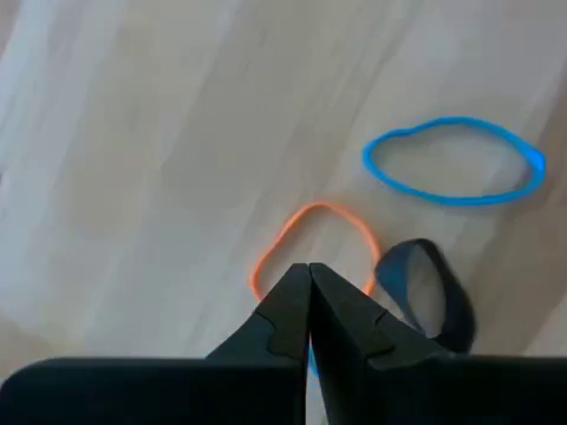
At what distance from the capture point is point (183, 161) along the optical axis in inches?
6.79

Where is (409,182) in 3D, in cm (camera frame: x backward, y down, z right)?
(-17.1, -1.3, 5.6)

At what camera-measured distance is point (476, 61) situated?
0.163 metres

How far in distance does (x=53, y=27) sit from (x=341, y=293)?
0.172 meters

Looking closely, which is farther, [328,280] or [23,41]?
[23,41]

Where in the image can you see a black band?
(461, 309)

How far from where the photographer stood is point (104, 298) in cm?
18.2

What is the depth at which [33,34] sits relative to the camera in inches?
6.57

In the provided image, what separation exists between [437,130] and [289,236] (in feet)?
0.261

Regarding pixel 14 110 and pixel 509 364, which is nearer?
pixel 509 364

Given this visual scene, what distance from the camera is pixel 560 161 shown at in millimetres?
167

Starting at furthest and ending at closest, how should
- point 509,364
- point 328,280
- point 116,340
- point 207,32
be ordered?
1. point 116,340
2. point 207,32
3. point 328,280
4. point 509,364

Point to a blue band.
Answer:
[453, 162]

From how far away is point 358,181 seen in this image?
17.1 centimetres

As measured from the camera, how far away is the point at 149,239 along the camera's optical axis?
0.583 feet

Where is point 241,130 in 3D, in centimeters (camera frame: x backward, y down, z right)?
(-17.0, -3.6, -1.9)

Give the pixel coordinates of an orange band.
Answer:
[308, 207]

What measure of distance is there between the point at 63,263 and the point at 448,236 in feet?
0.593

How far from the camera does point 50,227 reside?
17.8 cm

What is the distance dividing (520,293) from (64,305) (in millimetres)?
216
